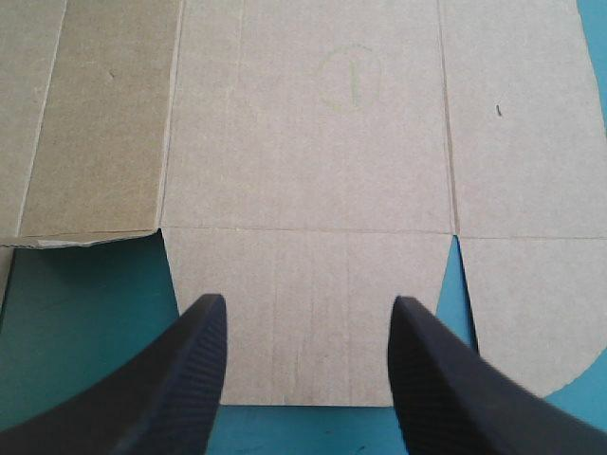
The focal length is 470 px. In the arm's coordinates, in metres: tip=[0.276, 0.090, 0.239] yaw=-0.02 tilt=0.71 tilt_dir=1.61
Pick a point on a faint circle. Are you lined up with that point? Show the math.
Faint circle: pixel (352, 76)
Spot straight below the gripper: (316, 354)
Offset right in the image ~ 0.023 m
Offset up in the image ~ 0.186 m
Image right, in the arm's axes = (cos(yaw), sin(yaw)) = (cos(-0.02), sin(-0.02)) = (1.000, -0.020)
Image up, in the arm's axes = (-sin(yaw), cos(yaw)) = (0.020, 1.000)
Move = offset right * image right + offset up * image up = 0.023 * (1.000, -0.020) + 0.186 * (0.020, 1.000) = (0.027, 0.186) m
New position = tip + move = (0.276, 0.090) + (0.027, 0.186) = (0.303, 0.276) m
Length of the move = sqrt(0.027**2 + 0.186**2) = 0.188 m
Lined up (within 0.02 m)? 0.188 >= 0.02, so no
